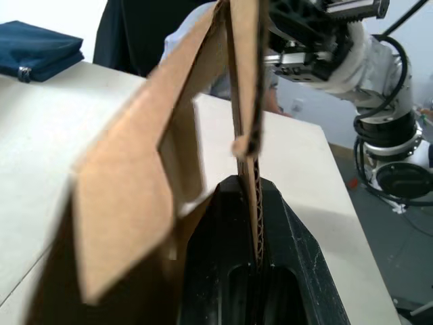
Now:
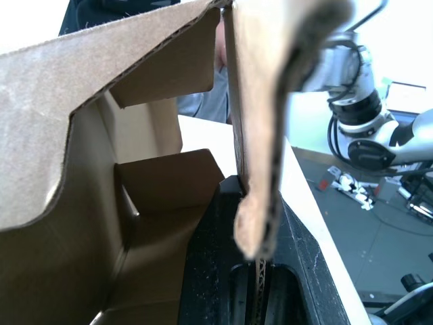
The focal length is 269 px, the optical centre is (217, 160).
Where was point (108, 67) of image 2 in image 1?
moved
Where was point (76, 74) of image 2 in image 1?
moved
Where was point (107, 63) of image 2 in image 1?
moved
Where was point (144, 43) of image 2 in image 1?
moved
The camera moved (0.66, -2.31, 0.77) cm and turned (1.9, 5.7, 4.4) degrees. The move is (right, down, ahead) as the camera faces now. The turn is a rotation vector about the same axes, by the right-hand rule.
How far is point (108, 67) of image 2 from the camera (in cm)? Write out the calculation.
In image 1: it moved, so can't triangulate
Depth by eye ≈ 5.2 cm
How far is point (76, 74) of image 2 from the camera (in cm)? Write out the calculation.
In image 1: it moved, so can't triangulate
Depth by eye ≈ 5.2 cm
